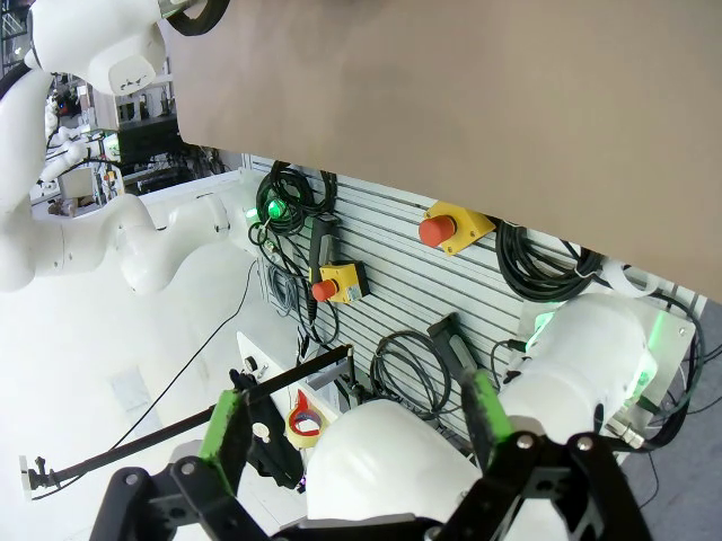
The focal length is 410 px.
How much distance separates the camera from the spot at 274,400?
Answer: 117.1 centimetres
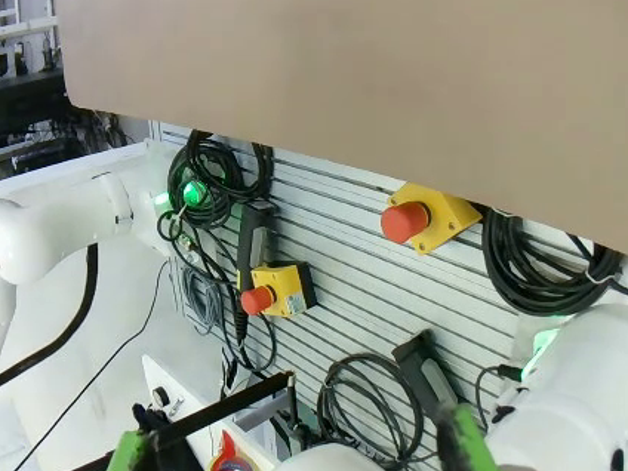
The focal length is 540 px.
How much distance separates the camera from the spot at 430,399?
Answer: 65.2 centimetres
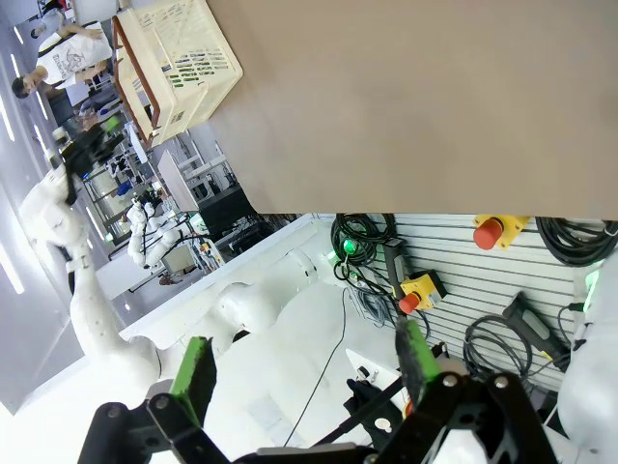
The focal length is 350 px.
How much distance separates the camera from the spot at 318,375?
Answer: 223.3 centimetres
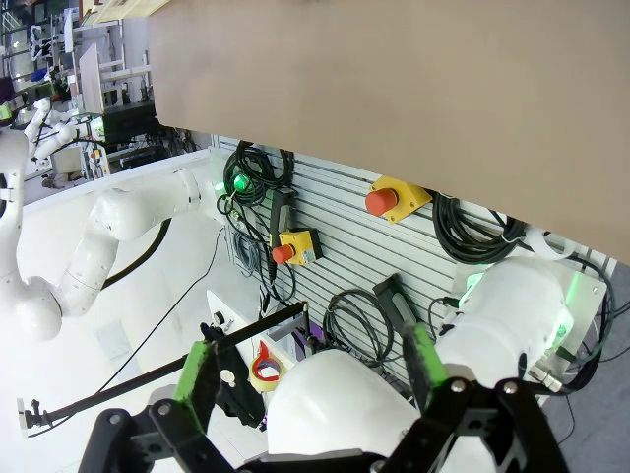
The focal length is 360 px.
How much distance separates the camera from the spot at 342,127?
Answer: 46.5 centimetres
